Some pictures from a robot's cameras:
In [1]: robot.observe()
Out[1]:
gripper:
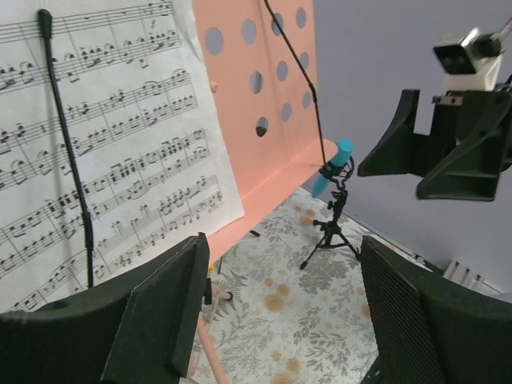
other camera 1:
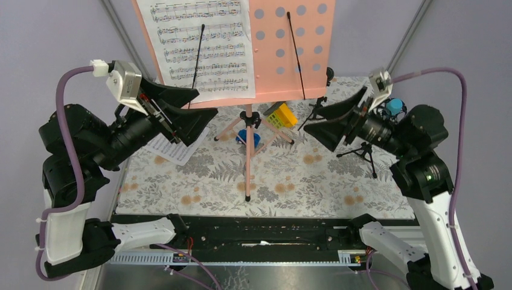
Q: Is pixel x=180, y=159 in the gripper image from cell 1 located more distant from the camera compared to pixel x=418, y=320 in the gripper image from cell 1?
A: Yep.
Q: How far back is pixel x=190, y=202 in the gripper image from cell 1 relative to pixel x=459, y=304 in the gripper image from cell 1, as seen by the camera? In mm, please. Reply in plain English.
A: 209 millimeters more distance.
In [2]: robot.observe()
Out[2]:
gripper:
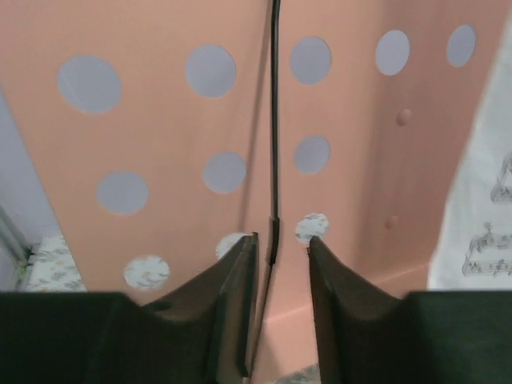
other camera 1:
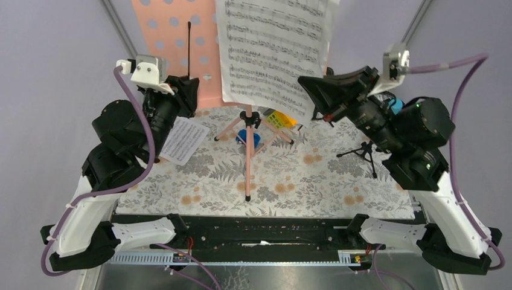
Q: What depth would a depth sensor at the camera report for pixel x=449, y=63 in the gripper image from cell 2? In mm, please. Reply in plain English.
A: The camera is 168 millimeters from pixel x=449, y=63 in the gripper image from cell 2.
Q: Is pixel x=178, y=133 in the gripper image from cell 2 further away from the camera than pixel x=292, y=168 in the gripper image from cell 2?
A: Nope.
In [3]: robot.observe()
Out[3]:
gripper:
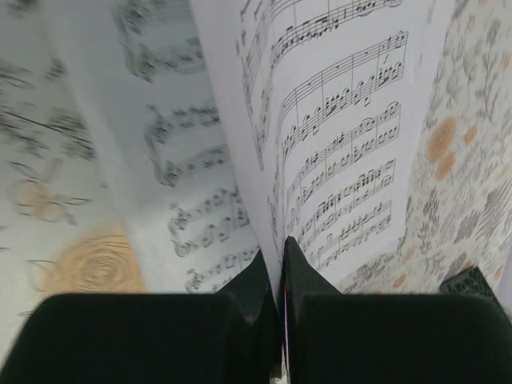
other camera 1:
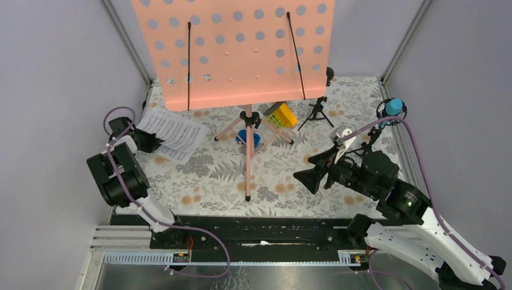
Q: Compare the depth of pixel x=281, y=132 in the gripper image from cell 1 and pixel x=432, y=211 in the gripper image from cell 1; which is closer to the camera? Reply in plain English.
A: Looks like pixel x=281, y=132 in the gripper image from cell 1.
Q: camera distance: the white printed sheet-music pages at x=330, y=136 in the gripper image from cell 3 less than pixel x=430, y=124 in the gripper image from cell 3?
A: Yep.
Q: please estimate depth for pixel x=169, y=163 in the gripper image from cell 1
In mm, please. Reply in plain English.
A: About 254 millimeters.
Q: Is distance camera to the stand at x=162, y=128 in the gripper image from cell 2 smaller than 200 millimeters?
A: Yep.
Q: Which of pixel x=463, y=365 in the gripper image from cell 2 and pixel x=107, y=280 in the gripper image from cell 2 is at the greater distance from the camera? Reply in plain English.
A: My answer is pixel x=107, y=280 in the gripper image from cell 2.
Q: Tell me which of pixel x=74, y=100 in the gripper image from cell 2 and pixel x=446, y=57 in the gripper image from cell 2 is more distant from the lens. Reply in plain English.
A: Pixel x=446, y=57 in the gripper image from cell 2 is the more distant one.
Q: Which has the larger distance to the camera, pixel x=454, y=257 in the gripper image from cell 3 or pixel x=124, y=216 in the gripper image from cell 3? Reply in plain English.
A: The more distant is pixel x=454, y=257 in the gripper image from cell 3.
